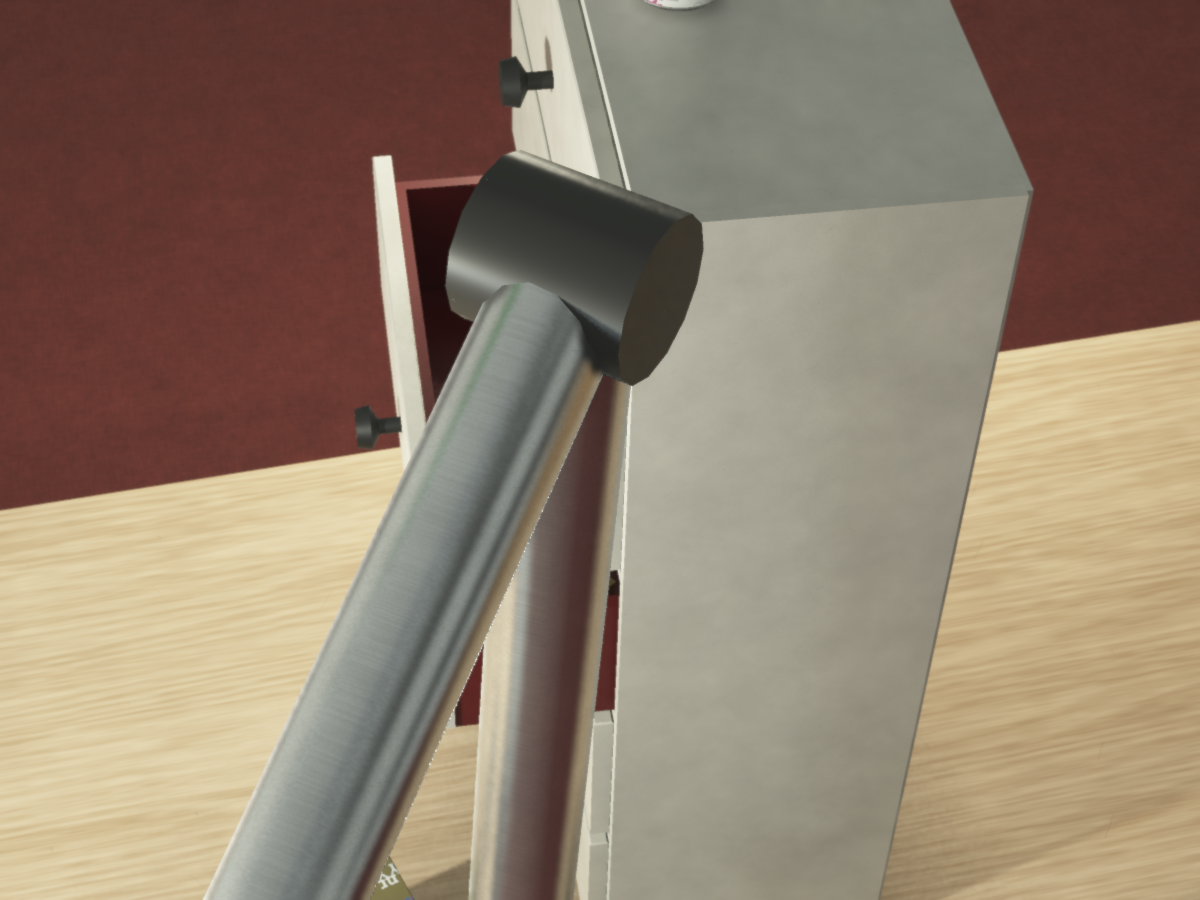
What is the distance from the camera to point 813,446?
1.099 metres

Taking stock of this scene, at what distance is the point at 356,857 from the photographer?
0.753 metres

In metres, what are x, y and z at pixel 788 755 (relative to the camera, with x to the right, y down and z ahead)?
(0.113, 0.183, 1.297)

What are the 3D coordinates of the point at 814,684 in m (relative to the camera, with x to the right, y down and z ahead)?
(0.124, 0.135, 1.249)

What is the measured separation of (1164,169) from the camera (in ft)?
10.560

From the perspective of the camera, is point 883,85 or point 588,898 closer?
point 883,85

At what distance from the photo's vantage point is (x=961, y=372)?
3.528ft

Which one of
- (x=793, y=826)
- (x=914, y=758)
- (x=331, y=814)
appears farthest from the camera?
(x=914, y=758)

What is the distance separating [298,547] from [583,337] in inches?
35.76

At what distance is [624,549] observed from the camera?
3.727 ft

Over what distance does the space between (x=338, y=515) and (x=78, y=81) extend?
5.953 ft

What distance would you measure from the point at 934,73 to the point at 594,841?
55.1 cm

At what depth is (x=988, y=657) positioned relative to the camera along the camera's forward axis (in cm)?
162.5

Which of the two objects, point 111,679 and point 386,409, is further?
point 386,409

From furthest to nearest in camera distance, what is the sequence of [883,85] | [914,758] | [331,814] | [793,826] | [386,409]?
[386,409], [914,758], [793,826], [883,85], [331,814]

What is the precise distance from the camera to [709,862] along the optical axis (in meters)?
1.371

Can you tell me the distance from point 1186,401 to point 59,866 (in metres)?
0.981

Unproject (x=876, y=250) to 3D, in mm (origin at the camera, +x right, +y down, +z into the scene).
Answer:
(129, -93, 1006)

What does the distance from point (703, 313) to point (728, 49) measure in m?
0.143

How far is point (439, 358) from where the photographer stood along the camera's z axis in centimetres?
145.4

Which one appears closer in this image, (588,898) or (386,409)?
(588,898)

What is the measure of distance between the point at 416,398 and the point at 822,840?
1.272ft

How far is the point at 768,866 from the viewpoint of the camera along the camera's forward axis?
138.5cm
